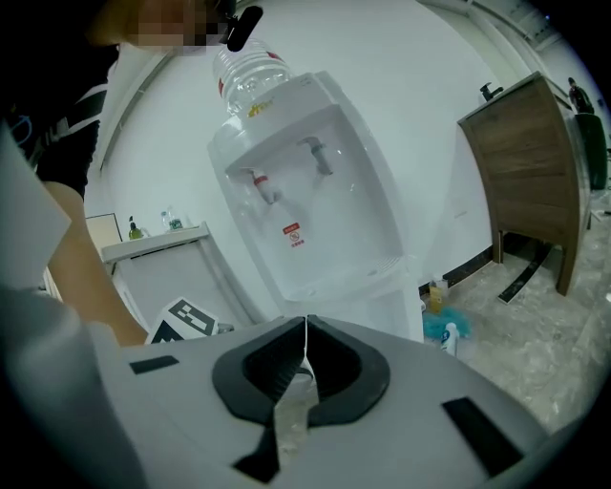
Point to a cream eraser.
Cream eraser not visible

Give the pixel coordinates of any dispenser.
(314, 210)

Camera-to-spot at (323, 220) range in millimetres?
269 mm

